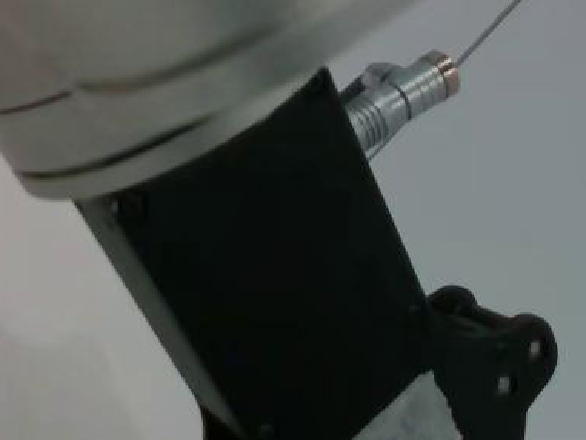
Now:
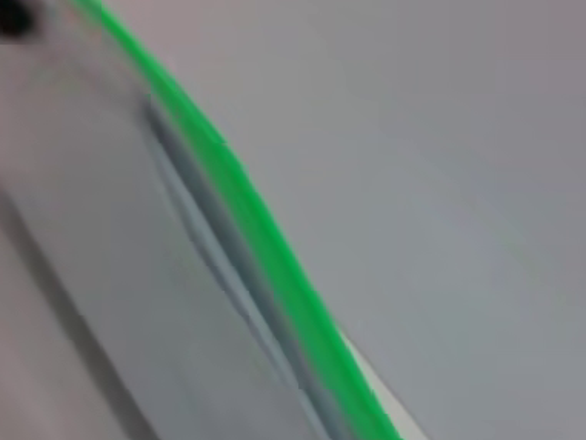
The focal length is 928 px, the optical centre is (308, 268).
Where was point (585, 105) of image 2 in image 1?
out of view
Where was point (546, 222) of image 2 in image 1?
out of view
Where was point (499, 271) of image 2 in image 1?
out of view
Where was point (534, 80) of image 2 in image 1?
out of view
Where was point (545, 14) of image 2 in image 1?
out of view
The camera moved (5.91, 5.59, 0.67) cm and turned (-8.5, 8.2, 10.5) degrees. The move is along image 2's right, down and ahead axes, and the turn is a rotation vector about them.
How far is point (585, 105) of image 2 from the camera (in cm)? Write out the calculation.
Match in image 1: out of view, so can't triangulate
Depth by eye: about 36.2 cm
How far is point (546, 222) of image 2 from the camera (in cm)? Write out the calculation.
Match in image 1: out of view, so can't triangulate
Depth by eye: about 37.8 cm
